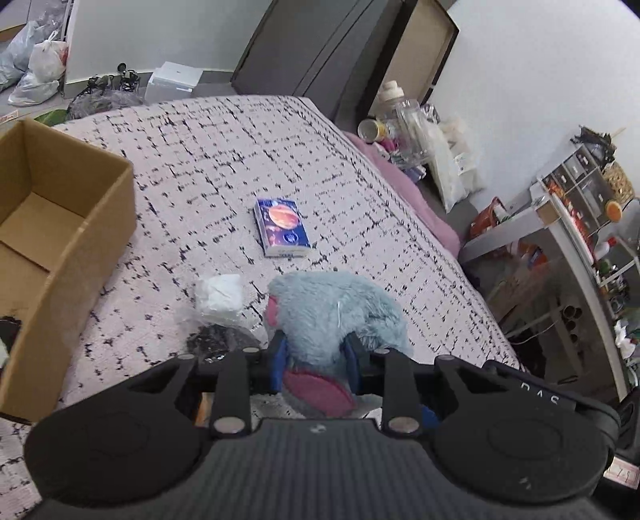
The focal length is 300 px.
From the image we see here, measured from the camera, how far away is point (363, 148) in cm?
59.8

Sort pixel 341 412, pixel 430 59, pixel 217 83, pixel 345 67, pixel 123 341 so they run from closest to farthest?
pixel 341 412
pixel 123 341
pixel 430 59
pixel 345 67
pixel 217 83

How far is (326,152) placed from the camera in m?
0.47

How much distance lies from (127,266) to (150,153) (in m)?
0.15

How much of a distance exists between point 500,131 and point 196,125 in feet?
2.83

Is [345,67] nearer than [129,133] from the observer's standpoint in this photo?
No

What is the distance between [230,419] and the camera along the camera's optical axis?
62mm

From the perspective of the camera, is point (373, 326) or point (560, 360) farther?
point (560, 360)

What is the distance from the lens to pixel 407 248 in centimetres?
45.8

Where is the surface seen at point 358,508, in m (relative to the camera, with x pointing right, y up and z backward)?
(0.007, -0.040, -0.037)

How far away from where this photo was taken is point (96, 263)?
0.556 ft

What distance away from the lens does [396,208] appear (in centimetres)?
49.0

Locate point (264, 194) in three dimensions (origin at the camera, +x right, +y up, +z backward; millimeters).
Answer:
(-66, 92, -366)

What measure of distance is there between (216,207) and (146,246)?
9.4 cm

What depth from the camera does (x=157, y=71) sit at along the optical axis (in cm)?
89.1

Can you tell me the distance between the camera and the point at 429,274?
1.460ft

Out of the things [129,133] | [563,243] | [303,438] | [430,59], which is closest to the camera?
[303,438]

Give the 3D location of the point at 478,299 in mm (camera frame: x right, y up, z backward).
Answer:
(292, -59, -478)

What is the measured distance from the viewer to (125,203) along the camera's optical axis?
18.6 cm

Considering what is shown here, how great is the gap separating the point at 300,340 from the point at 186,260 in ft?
0.59

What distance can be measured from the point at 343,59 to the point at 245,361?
1.22m

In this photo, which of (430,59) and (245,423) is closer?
(245,423)

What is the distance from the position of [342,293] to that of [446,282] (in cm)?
36.2
